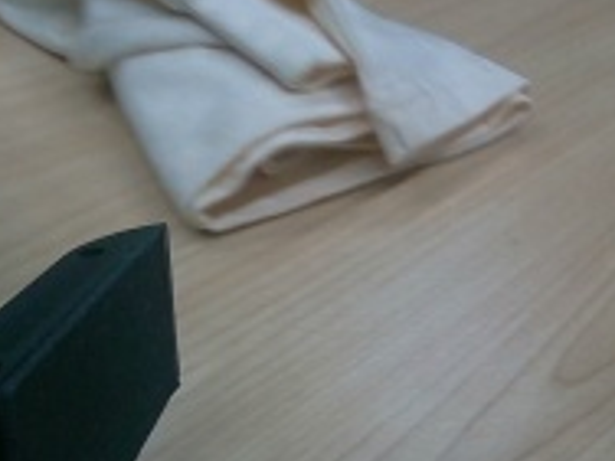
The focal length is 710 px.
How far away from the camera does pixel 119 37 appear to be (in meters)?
0.229

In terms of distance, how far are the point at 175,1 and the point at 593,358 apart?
15.8cm

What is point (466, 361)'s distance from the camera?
0.530 feet

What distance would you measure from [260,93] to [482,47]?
0.413ft

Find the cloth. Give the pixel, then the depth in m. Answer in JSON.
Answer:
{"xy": [210, 44], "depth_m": 0.216}

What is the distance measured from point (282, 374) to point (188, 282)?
3.9 cm

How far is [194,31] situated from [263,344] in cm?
10.2

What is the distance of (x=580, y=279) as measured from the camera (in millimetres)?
180

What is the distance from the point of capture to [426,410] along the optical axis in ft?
0.498

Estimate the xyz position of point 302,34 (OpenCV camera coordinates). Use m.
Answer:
(-0.001, -0.057, 0.205)

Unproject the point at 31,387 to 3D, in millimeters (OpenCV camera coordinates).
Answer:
(-24, 14, 66)

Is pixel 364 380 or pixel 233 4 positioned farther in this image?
pixel 233 4

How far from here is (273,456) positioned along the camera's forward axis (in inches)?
5.73

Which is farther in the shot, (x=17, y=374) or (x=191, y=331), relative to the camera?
(x=191, y=331)

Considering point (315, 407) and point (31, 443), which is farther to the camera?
point (315, 407)

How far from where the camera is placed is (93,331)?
0.075 metres

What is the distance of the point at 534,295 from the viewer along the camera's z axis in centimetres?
17.6

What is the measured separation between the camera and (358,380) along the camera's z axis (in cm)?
15.9
